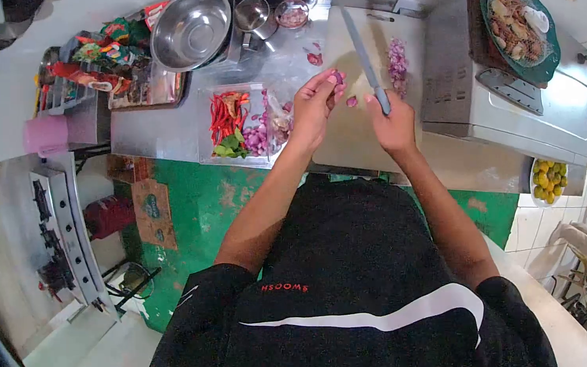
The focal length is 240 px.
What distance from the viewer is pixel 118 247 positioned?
1.819 metres

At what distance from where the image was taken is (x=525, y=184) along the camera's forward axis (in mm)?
554

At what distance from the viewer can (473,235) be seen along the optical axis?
317mm

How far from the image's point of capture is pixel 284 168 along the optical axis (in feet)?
1.340

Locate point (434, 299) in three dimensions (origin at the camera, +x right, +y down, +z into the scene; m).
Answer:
(0.137, 0.121, 0.195)

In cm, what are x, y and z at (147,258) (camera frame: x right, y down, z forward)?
(-131.7, 67.6, 181.3)

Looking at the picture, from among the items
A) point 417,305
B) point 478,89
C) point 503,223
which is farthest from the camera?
point 503,223

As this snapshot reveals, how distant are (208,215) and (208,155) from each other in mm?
1090

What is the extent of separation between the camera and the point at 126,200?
69.86 inches

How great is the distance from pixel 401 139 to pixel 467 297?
0.277 meters

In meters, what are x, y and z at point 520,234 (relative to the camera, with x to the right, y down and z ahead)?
(1.870, 0.484, 1.337)

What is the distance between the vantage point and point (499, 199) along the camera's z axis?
1.233 m

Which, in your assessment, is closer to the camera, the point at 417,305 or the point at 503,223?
the point at 417,305

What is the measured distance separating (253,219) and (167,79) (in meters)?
0.554

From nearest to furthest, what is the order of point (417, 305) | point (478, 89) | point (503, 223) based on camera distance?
1. point (417, 305)
2. point (478, 89)
3. point (503, 223)

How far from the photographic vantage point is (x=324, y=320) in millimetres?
194

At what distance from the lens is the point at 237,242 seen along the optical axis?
393 mm

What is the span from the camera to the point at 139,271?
1.801 meters

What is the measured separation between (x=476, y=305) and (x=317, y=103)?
37.4 centimetres

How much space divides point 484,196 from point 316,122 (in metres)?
1.480

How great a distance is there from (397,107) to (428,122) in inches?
7.98
